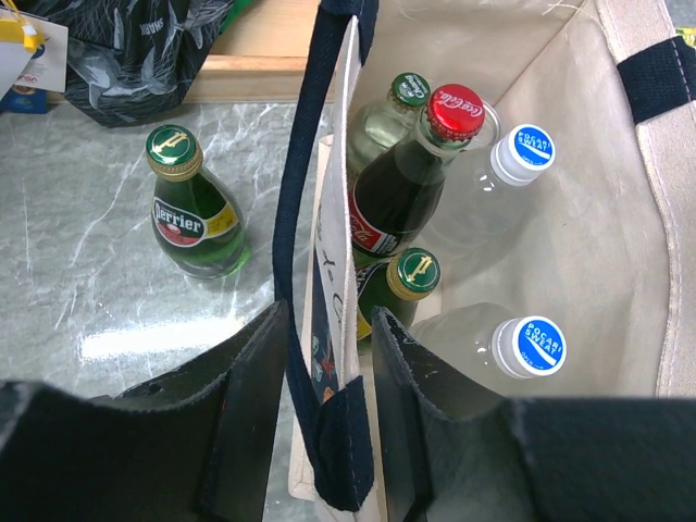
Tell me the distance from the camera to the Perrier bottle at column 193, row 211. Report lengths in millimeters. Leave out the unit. 270
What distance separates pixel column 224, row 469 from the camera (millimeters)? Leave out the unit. 77
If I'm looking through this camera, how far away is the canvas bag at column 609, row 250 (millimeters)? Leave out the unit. 245
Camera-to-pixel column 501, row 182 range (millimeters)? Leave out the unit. 259
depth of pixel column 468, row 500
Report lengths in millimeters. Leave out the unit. 46
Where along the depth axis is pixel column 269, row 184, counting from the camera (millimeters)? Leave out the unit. 428
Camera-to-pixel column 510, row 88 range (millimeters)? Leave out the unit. 333
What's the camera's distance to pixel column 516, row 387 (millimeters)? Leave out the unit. 229
